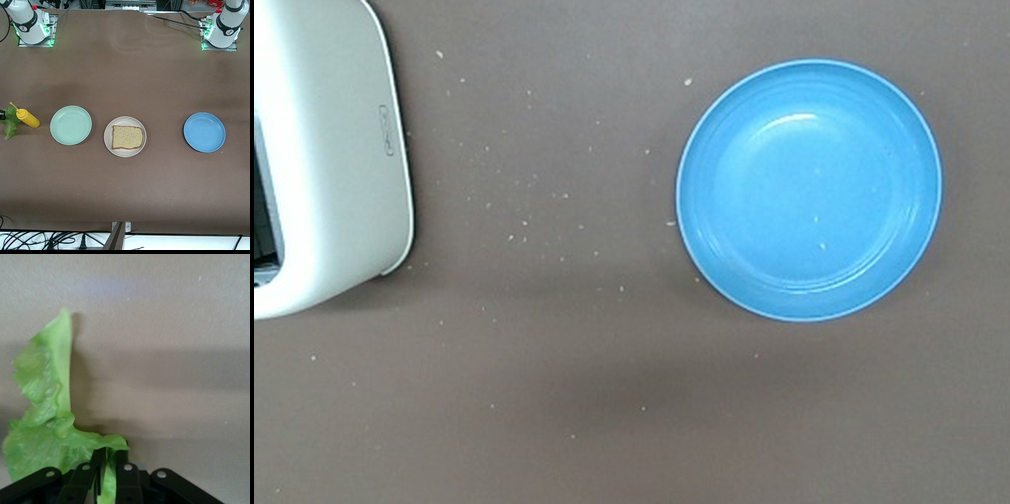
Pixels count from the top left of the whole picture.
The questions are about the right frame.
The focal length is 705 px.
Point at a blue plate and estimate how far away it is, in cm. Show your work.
Location: (809, 189)
Endpoints: (677, 191), (942, 191)
Apparent span = 942 − 677 = 265 px
True span ≈ 19.9 cm
Depth = focal length × true span ÷ apparent span = 705 × 19.9 ÷ 265 = 52.9 cm
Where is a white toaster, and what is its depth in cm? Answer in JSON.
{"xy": [331, 111], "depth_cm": 44.7}
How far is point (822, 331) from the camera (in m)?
0.58
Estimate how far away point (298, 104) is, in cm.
41.4
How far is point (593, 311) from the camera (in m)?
0.59
